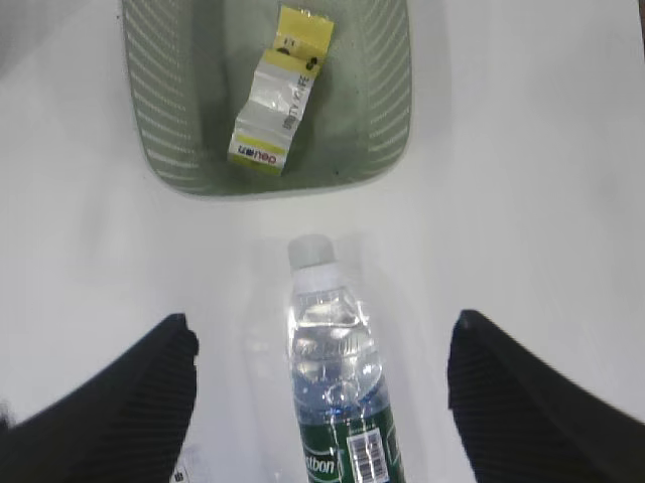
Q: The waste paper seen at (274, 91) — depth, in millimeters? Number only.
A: 333
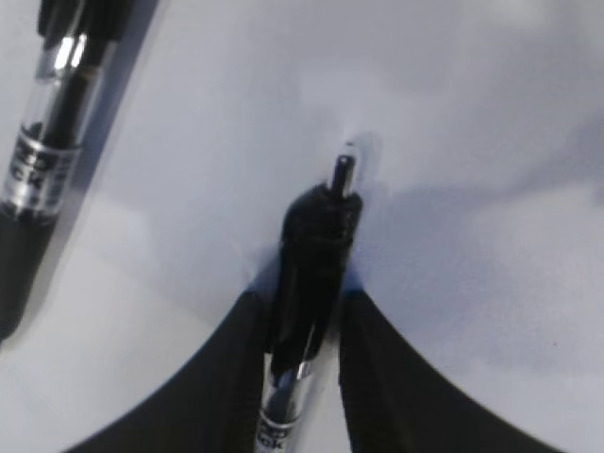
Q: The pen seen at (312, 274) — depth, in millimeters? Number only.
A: 102
